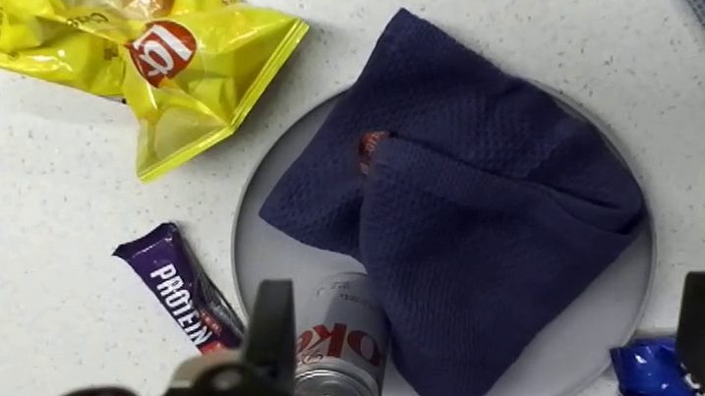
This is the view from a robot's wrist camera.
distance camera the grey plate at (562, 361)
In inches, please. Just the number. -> 19.0
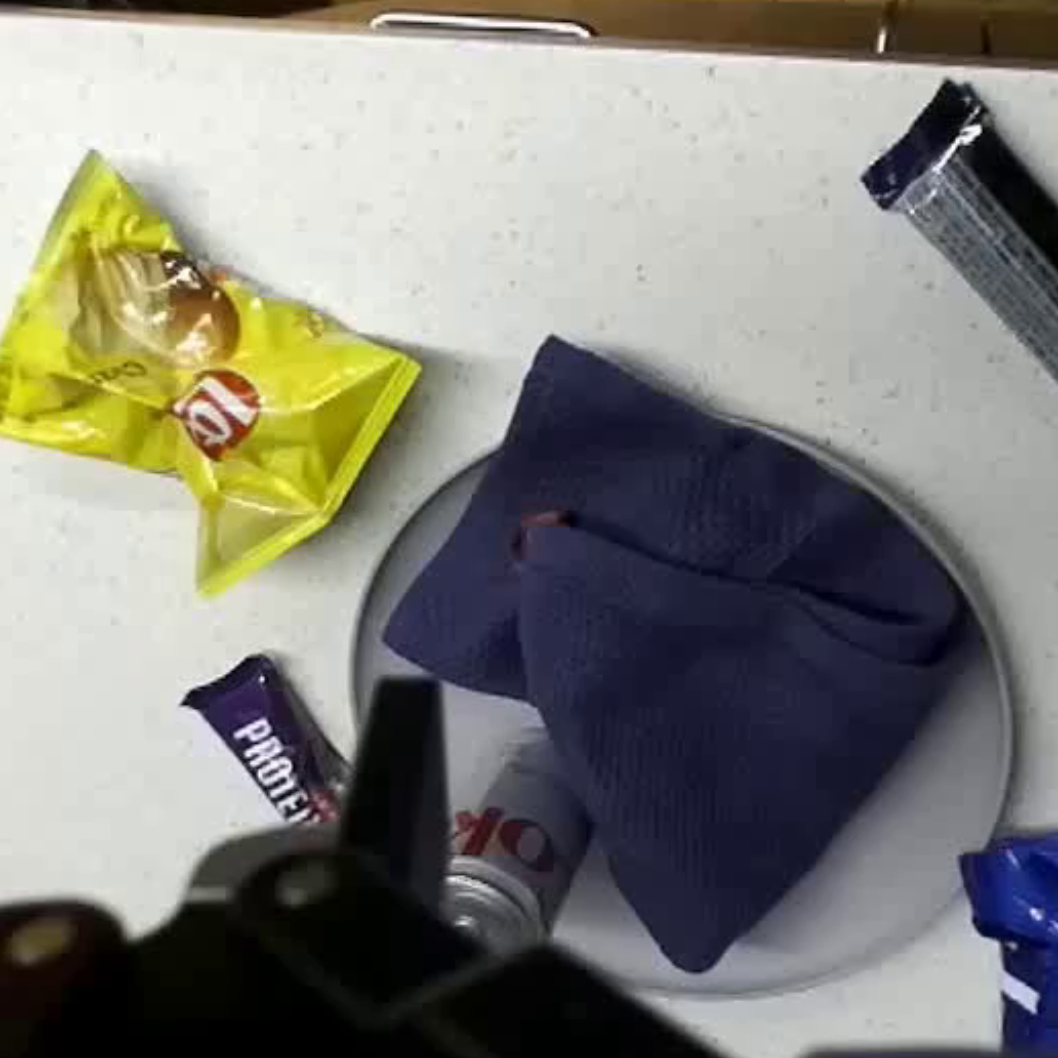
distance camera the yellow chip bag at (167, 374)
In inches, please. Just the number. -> 21.9
